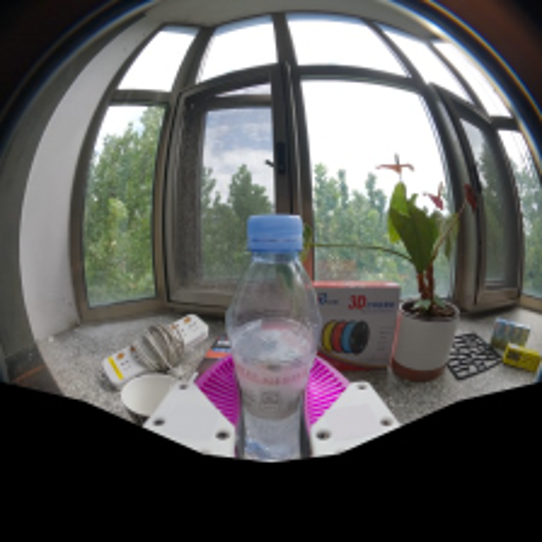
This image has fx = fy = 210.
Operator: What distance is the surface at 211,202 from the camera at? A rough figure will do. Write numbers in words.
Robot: eight hundred four millimetres
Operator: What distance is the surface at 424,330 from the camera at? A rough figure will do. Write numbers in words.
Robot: three hundred thirty-three millimetres
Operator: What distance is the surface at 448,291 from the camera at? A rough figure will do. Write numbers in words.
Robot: six hundred fifty-nine millimetres
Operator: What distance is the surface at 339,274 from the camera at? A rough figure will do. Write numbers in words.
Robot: seven hundred sixty-four millimetres
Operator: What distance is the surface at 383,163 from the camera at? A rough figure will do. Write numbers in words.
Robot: six hundred fifty-five millimetres
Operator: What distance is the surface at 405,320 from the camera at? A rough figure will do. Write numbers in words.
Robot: three hundred seventy-nine millimetres
